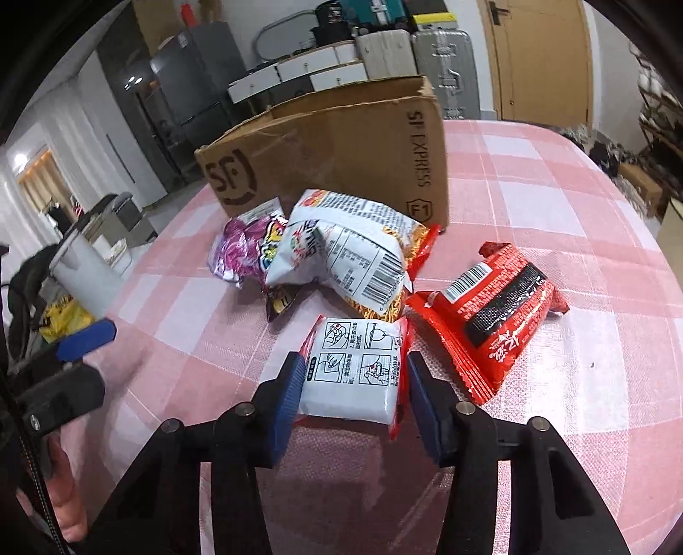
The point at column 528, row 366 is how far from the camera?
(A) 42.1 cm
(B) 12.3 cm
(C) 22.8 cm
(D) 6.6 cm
B

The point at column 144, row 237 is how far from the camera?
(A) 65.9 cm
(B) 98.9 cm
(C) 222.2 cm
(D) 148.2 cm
D

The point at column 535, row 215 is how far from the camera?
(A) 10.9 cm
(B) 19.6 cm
B

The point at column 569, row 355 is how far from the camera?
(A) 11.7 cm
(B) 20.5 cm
A

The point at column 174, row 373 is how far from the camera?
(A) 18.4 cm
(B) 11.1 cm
A

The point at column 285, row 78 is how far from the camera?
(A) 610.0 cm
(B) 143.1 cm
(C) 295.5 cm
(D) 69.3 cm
B

